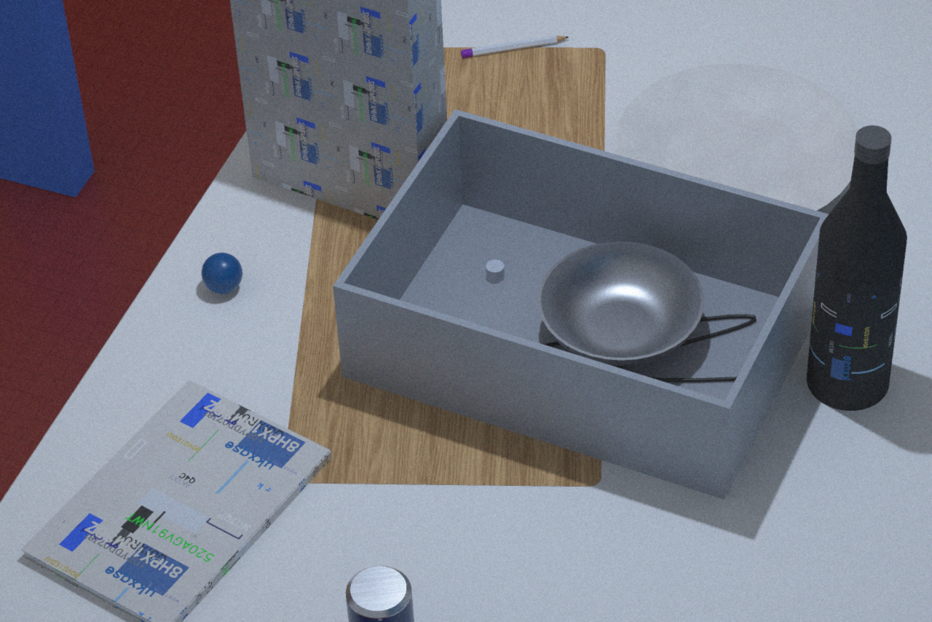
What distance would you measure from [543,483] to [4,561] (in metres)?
0.481

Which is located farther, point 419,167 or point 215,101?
point 215,101

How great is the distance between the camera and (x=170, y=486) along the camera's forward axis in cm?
230.6

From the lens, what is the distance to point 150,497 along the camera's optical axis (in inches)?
90.46

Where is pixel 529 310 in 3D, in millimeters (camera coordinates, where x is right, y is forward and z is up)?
(61, 2454, 0)

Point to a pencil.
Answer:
(512, 46)

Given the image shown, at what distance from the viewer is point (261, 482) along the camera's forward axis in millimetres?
2305

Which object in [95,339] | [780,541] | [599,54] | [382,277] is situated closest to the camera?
[780,541]

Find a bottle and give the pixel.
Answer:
[858, 285]

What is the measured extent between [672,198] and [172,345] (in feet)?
1.613

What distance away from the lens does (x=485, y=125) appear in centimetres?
246.9

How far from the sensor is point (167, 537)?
226.5 cm

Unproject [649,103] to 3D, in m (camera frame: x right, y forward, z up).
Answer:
(0.188, 2.634, 0.211)

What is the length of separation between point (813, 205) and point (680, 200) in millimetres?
166

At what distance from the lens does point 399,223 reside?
2411 millimetres

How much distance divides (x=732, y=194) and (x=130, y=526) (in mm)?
629

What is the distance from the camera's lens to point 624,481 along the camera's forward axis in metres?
2.306

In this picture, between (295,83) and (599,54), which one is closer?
(295,83)

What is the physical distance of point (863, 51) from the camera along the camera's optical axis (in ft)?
8.879
